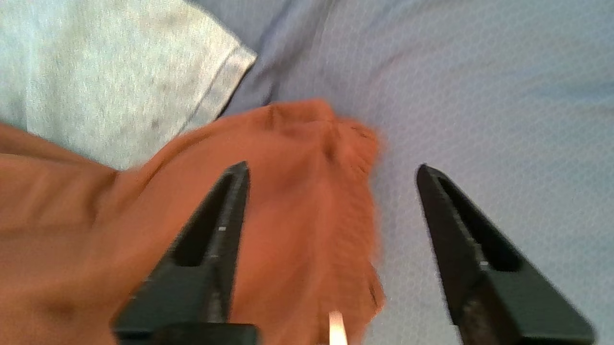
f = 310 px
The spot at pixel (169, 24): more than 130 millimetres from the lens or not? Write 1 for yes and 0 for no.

1

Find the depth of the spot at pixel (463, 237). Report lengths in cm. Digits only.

7.8

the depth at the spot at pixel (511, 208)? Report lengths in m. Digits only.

0.254

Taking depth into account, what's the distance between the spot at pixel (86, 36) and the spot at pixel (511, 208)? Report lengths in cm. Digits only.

34.3

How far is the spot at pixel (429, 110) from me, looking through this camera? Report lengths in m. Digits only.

0.240

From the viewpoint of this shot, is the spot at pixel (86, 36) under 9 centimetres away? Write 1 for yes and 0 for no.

0

